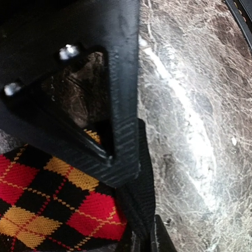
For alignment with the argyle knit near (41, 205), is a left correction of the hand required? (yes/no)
yes

